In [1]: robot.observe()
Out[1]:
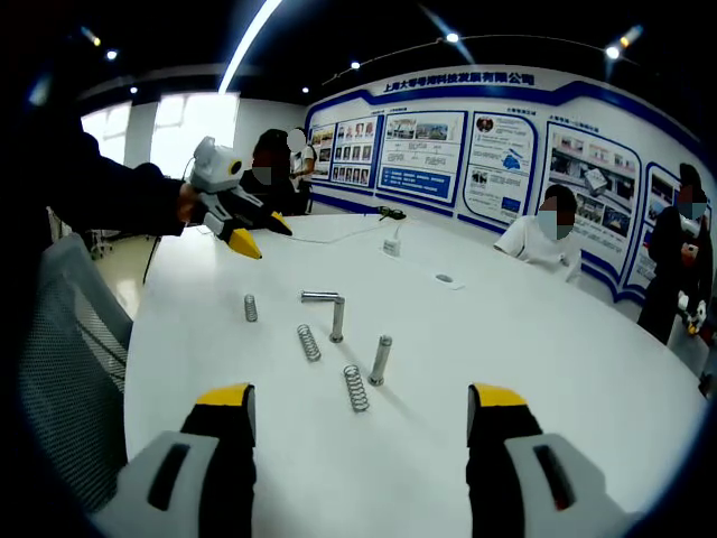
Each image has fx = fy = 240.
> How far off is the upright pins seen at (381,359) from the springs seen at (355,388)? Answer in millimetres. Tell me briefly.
It comes to 39 mm.
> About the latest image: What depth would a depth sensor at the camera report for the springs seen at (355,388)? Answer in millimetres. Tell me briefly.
I'd estimate 208 mm.
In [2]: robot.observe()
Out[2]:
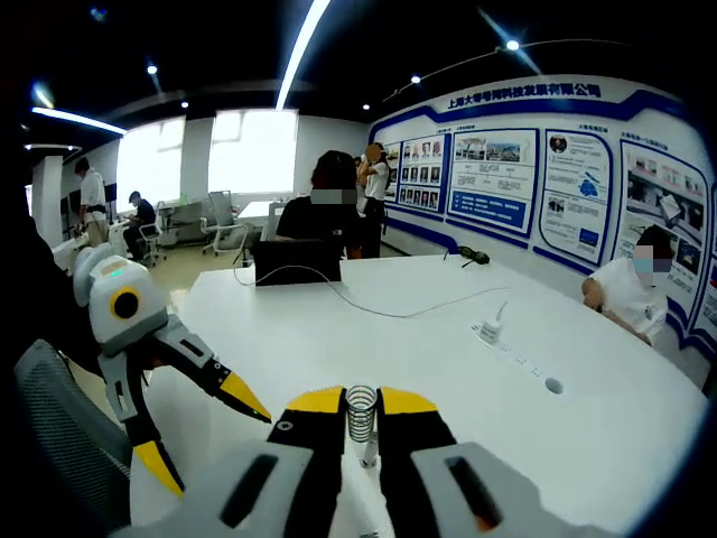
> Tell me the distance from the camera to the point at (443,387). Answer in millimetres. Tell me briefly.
Looks like 291 mm.
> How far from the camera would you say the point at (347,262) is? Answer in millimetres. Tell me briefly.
I'd say 778 mm.
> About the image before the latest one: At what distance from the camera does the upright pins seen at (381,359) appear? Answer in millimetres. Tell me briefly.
Roughly 210 mm from the viewpoint.
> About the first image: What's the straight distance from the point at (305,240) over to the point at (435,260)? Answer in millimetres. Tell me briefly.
That's roughly 366 mm.
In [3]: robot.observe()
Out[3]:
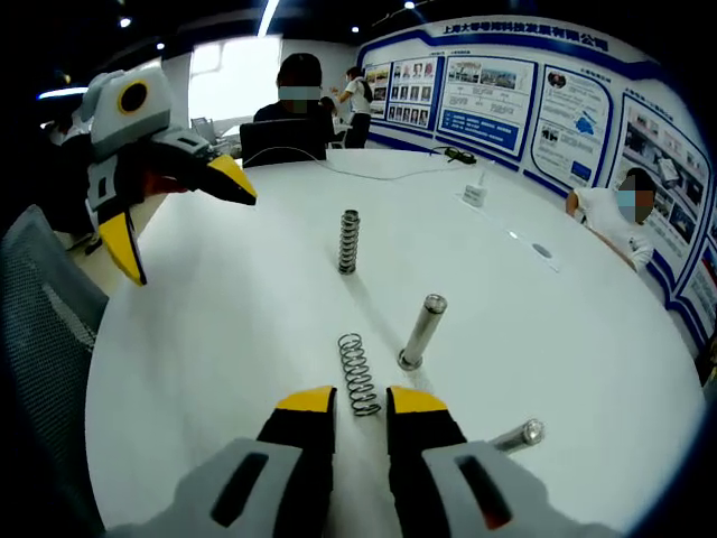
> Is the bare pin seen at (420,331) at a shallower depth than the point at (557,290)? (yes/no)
Yes.
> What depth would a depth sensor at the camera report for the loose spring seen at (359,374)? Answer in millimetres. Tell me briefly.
Depth: 137 mm.
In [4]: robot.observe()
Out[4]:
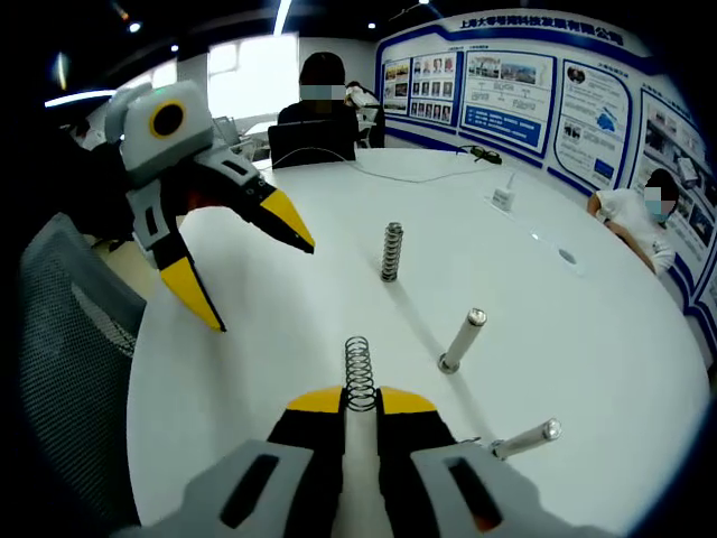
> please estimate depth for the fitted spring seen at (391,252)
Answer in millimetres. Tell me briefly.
I'd say 204 mm.
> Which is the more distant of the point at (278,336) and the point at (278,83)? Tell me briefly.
That's the point at (278,83).
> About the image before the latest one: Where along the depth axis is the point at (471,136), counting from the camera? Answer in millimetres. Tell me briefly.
1955 mm, roughly.
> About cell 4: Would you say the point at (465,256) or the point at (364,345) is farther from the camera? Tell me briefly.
The point at (465,256) is further away.
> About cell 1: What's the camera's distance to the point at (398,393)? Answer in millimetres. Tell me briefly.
About 215 mm from the camera.
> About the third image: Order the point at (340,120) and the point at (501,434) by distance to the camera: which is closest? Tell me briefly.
The point at (501,434), it seems.
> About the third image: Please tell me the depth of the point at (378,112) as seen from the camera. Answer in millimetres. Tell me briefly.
Approximately 3168 mm.
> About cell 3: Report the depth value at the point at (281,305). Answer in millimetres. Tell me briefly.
Close to 175 mm.
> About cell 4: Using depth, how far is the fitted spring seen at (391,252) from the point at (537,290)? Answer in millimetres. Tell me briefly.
It's about 184 mm.
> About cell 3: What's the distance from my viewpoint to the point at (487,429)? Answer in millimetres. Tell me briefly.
It's roughly 108 mm from the lens.
